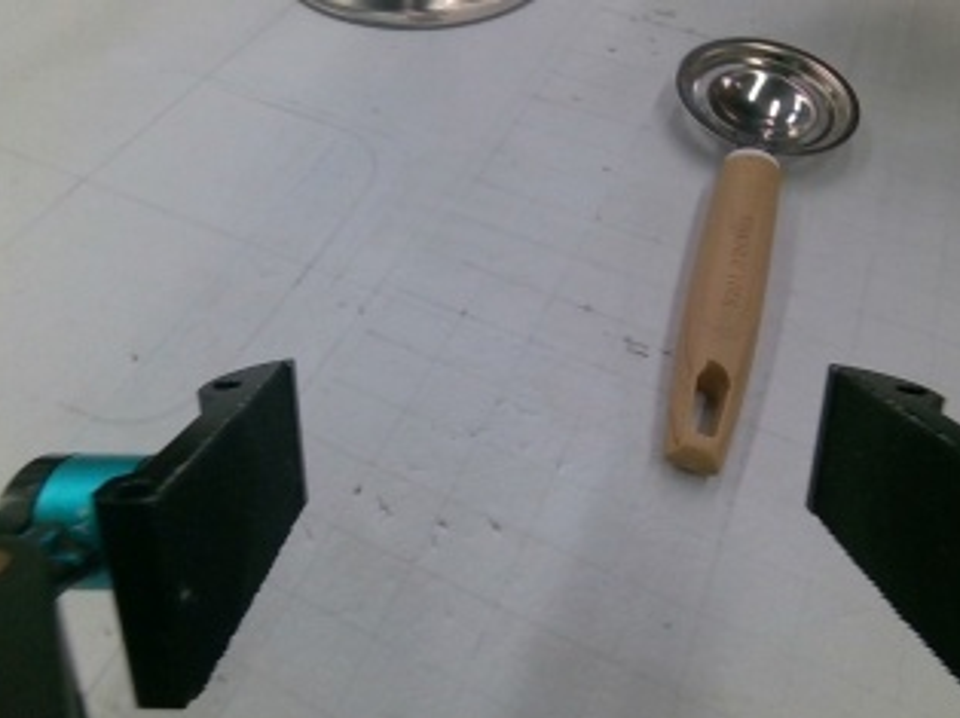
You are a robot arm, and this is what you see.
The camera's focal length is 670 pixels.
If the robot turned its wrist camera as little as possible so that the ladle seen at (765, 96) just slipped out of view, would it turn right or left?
left

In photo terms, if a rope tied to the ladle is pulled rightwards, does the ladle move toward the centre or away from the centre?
away from the centre

